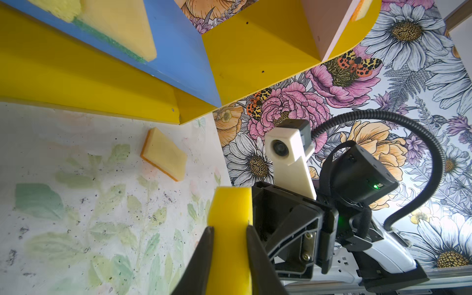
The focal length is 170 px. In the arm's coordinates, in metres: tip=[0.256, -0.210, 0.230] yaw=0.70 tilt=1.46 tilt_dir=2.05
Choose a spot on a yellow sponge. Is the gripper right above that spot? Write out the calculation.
Yellow sponge: pixel (230, 214)
Going straight down, the gripper lands at: (228, 237)
Gap right in the picture ~ -0.002 m
Gap up in the picture ~ 0.011 m
Picture right, in the arm's axes = (cos(yaw), sin(yaw)) = (cos(0.70), sin(0.70)) = (0.765, 0.644)
Picture up, in the arm's axes = (-sin(yaw), cos(yaw)) = (-0.644, 0.765)
Move = gap right * picture right + gap up * picture up = -0.002 * (0.765, 0.644) + 0.011 * (-0.644, 0.765) = (-0.009, 0.007) m
Target = tip + move = (0.256, -0.210) + (-0.009, 0.007) = (0.247, -0.203) m
Length of the move = sqrt((-0.009)**2 + 0.007**2) = 0.011 m
Lined up (within 0.02 m)? 0.011 < 0.02, so yes
